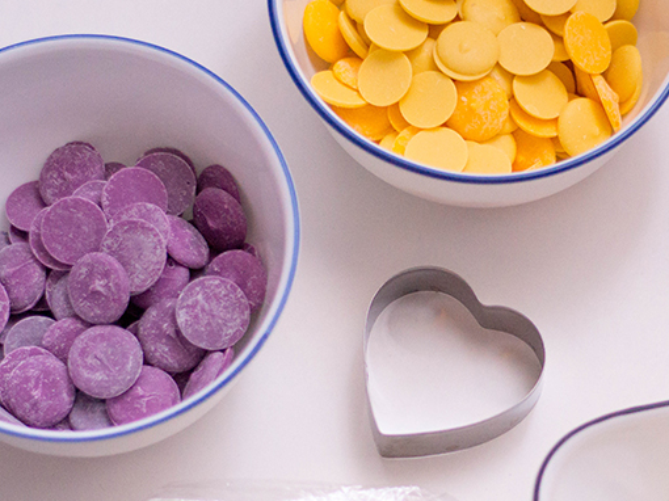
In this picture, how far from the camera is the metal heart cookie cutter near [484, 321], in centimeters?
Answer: 48.1 centimeters.
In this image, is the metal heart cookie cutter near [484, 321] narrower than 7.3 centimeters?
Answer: Yes.
